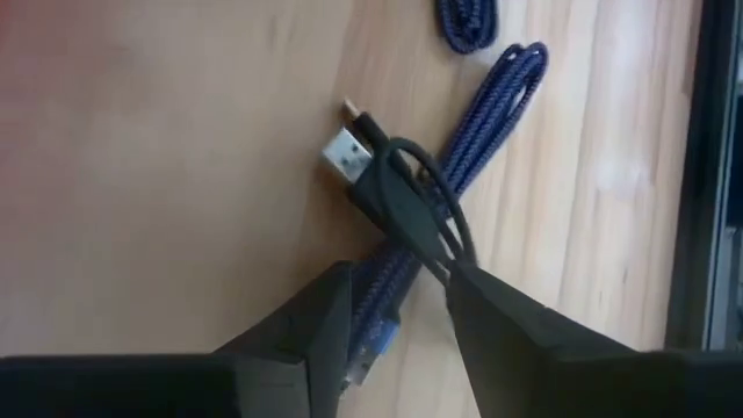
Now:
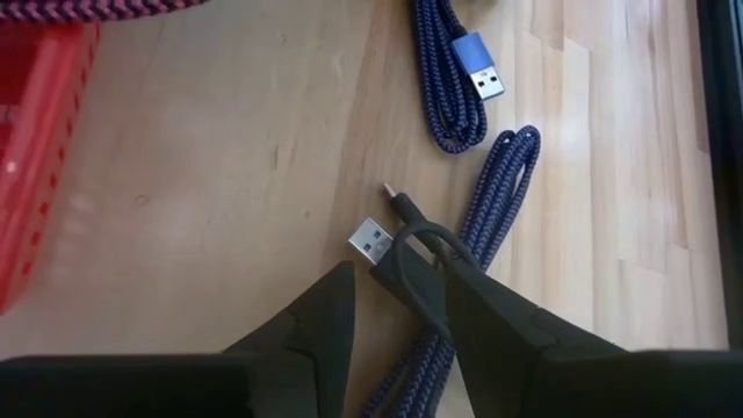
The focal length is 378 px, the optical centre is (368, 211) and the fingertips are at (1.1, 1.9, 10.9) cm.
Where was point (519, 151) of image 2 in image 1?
[524, 69]
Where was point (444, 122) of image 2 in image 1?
[456, 17]
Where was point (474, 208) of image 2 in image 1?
[465, 125]
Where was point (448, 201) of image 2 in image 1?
[447, 107]
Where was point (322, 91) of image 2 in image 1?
out of view
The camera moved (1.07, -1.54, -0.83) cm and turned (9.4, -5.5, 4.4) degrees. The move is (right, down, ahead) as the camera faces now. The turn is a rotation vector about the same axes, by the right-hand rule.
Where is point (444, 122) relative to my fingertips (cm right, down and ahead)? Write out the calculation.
Same point in image 1: (456, 17)
Lens distortion: small
Corrected for the turn = (456, 17) rotated by (-9.4, 5.5, -4.4) degrees = (475, 79)
Disparity in y = 79 - 122 = -43 px
Pixels from centre = 79 - 211 = -132 px
Depth = (focal length * move down - pixels from centre * move ahead) / disparity = (378 * (-1.54) - (-132) * (-0.83)) / (-43) = (-582.12 - 109.56) / (-43) = -691.68 / (-43) = 16.1 cm
Right of the camera = (x - centre x) * depth / focal length = (444 - 368) * 16.1 / 378 = 3.2 cm
Down from the camera = (y - centre y) * depth / focal length = (122 - 211) * 16.1 / 378 = -3.8 cm
From the fingertips = (right, down, depth) - fingertips = (3.2, -3.8, 16.1) - (1.1, 1.9, 10.9) = (2.1, -5.7, 5.2) cm
Is that point where the fingertips would close? no
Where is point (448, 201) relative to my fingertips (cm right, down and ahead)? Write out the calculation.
Same point in image 1: (447, 107)
Lens distortion: small
Corrected for the turn = (447, 107) rotated by (-9.4, 5.5, -4.4) degrees = (477, 163)
Disparity in y = 163 - 201 = -38 px
Pixels from centre = 163 - 211 = -48 px
Depth = (focal length * move down - pixels from centre * move ahead) / disparity = (378 * (-1.54) - (-48) * (-0.83)) / (-38) = (-582.12 - 39.84) / (-38) = -621.96 / (-38) = 16.4 cm
Right of the camera = (x - centre x) * depth / focal length = (448 - 368) * 16.4 / 378 = 3.5 cm
Down from the camera = (y - centre y) * depth / focal length = (201 - 211) * 16.4 / 378 = -0.4 cm
From the fingertips = (right, down, depth) - fingertips = (3.5, -0.4, 16.4) - (1.1, 1.9, 10.9) = (2.4, -2.3, 5.5) cm
Is that point where the fingertips would close? no
